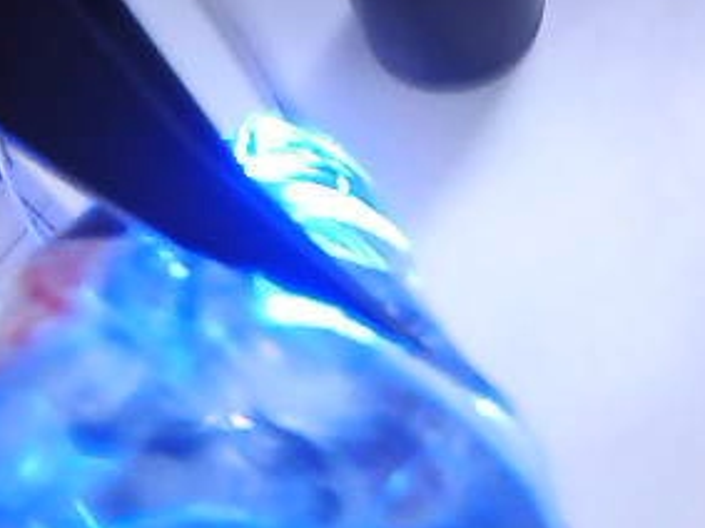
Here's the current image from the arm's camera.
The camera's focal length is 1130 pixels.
### Estimate how far from the lens point 98,190 is. I need it in centimetres.
12.2 cm

### Estimate the distance between the camera and point 379,362. I need it in centimetres.
12.2 cm

### Report the depth difference of point 599,424 with respect to point 43,155. I need it in centimetres.
25.8 cm

### Is point 193,168 nearer the camera than point 541,93 is? Return a boolean.
True

### Are the camera and point 332,300 more than 20 cm apart? Return a boolean.
False

